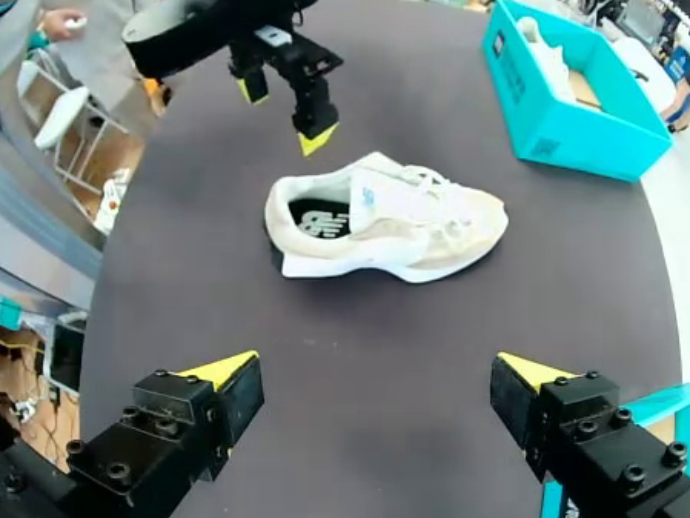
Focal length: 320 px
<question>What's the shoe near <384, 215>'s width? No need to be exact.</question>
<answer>12 centimetres</answer>
